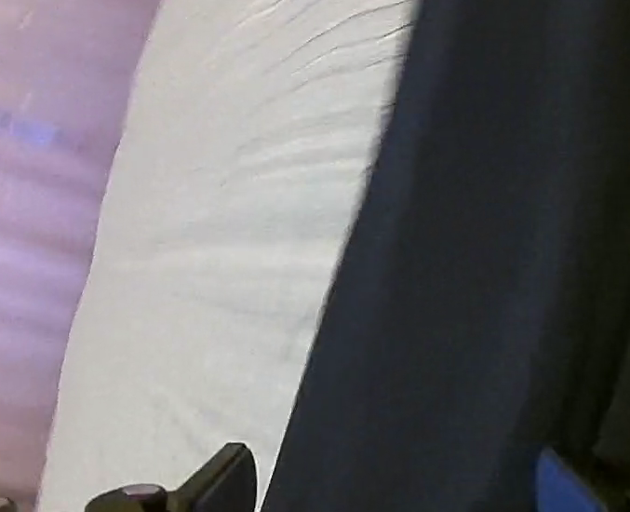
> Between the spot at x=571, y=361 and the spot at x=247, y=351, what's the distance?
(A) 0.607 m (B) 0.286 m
B
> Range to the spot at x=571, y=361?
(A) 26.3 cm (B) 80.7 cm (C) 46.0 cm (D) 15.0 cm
D
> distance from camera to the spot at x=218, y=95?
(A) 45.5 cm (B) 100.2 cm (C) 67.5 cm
C
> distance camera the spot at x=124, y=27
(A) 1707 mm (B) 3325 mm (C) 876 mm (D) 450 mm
A
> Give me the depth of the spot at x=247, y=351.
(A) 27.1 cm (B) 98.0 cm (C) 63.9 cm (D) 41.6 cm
D
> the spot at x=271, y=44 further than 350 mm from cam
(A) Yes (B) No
A
